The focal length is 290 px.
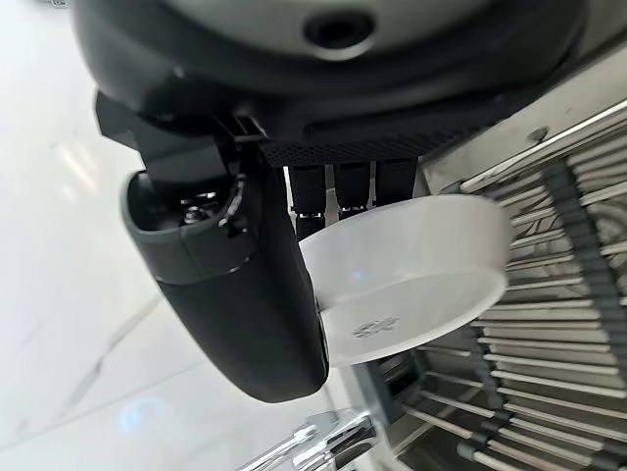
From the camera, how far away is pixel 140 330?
37.0 centimetres

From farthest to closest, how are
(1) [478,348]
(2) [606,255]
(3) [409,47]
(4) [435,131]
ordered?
(1) [478,348]
(2) [606,255]
(4) [435,131]
(3) [409,47]

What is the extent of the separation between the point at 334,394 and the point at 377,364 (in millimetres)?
170

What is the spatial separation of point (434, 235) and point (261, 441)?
0.388 meters

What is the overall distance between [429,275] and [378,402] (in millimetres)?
246

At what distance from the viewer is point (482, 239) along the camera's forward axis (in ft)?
0.482

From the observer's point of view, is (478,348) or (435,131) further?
(478,348)

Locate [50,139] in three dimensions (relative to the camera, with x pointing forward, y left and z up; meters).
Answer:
(0.375, 0.336, 0.133)

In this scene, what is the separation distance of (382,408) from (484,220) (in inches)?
9.93

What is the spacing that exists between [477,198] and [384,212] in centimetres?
5.2

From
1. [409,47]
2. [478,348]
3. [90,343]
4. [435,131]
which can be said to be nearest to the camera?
[409,47]

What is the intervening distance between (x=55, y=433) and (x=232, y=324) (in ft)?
1.376

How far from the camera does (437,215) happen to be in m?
0.141

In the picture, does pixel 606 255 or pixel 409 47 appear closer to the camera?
pixel 409 47

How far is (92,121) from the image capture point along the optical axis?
1.298 ft

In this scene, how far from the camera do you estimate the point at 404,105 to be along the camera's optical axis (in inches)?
1.95

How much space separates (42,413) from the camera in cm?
32.1

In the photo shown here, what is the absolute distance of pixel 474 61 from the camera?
0.043m

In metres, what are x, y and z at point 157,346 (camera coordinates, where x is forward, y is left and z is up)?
(0.373, 0.197, -0.130)

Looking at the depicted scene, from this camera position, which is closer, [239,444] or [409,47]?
[409,47]

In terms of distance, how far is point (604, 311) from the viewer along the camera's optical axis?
169mm

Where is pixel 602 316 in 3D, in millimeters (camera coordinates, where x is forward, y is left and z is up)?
(170, -168, -42)

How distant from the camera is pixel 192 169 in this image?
5.3cm
